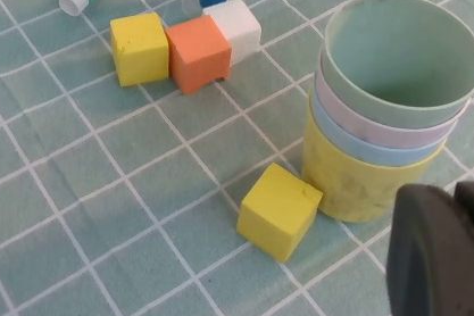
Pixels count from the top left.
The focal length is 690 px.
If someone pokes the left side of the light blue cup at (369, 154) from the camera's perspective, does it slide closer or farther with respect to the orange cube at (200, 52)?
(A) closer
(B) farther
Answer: (B) farther
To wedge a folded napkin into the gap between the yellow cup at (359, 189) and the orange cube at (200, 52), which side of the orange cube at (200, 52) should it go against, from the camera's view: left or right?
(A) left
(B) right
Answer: (B) right
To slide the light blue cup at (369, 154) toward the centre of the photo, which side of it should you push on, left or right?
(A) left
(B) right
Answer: (B) right
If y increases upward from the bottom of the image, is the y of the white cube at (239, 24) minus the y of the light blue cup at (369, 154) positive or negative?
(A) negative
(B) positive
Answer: (B) positive
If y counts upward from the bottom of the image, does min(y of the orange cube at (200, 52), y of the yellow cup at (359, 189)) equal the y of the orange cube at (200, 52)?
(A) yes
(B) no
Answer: (B) no
